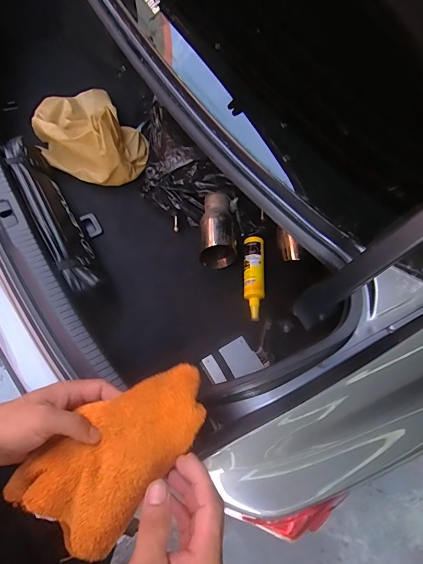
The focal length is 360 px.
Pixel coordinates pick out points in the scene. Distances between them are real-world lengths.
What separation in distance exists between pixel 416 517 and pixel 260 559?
56.8 cm

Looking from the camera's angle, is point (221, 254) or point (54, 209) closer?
point (54, 209)

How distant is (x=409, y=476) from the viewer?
1286 millimetres

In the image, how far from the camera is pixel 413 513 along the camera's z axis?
124.0 cm

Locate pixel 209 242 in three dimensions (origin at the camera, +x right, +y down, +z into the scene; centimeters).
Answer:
(-0.6, -10.1, 92.5)

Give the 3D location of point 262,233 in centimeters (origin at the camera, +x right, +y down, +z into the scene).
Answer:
(14.4, -13.6, 102.3)

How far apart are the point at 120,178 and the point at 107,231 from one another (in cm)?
15.2

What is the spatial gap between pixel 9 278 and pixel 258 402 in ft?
1.906

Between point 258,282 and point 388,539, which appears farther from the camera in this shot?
point 388,539

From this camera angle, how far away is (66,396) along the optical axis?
1.205 feet

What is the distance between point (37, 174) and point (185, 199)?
37.5cm

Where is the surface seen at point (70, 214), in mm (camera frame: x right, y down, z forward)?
(-353, -169, 905)

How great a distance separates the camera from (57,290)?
73.7 centimetres

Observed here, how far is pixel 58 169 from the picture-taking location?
101.9 centimetres

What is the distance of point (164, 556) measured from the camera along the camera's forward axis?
10.69 inches

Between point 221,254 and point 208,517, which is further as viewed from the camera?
point 221,254

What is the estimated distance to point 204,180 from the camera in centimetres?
96.9

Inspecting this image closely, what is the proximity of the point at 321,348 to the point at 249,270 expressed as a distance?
54.5 cm

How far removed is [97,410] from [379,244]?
1.021ft

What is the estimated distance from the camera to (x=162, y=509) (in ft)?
0.943

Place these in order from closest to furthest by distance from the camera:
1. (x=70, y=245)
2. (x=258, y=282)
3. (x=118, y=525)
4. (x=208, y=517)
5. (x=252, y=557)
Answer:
(x=208, y=517), (x=118, y=525), (x=70, y=245), (x=258, y=282), (x=252, y=557)

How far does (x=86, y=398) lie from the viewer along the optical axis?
0.374m

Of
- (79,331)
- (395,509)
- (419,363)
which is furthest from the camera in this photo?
(395,509)
